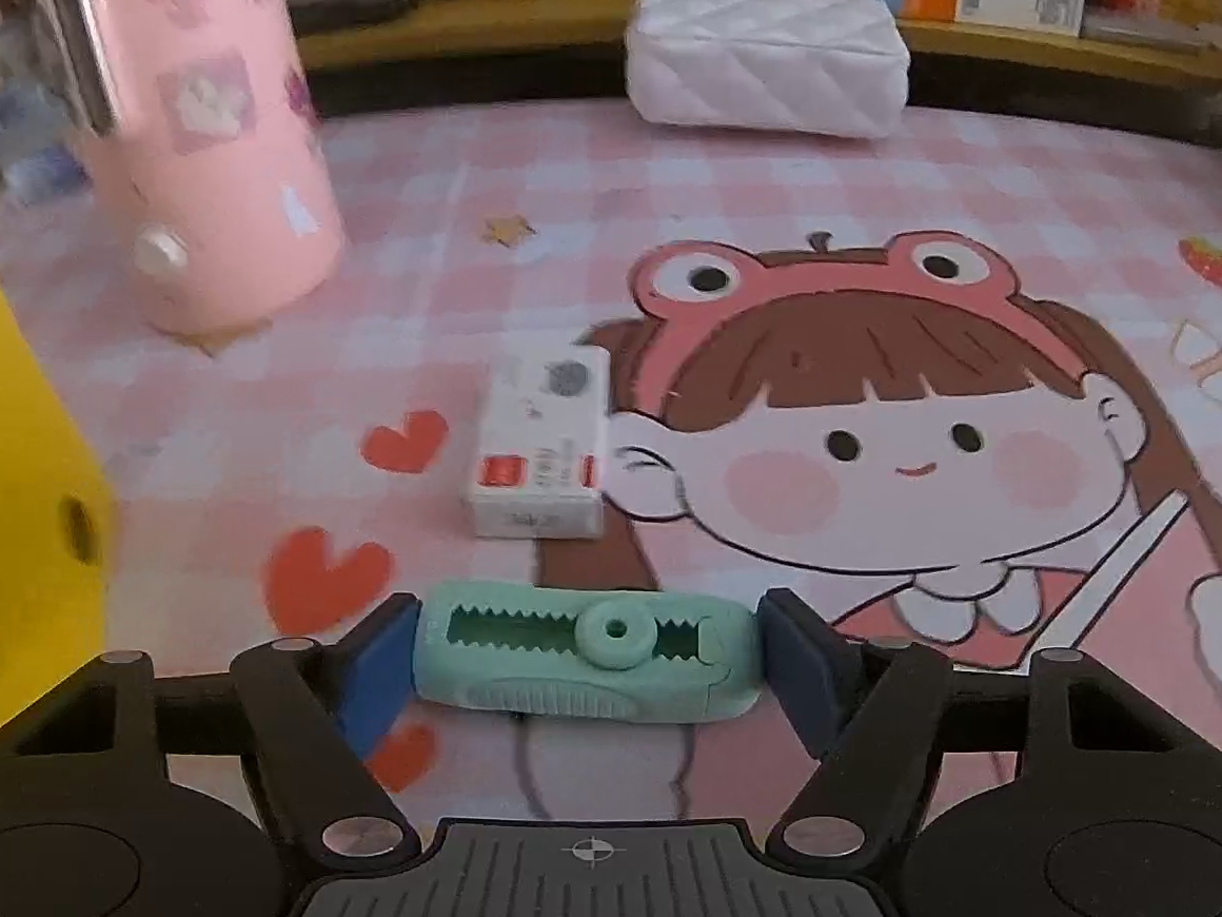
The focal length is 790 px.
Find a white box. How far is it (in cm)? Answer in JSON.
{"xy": [539, 444], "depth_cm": 18.8}
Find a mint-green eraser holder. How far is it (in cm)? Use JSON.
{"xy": [582, 660], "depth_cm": 14.5}
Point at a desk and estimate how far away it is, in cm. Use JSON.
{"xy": [910, 196], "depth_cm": 29.8}
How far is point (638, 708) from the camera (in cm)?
14.3
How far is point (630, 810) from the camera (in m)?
0.138
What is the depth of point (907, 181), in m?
0.308
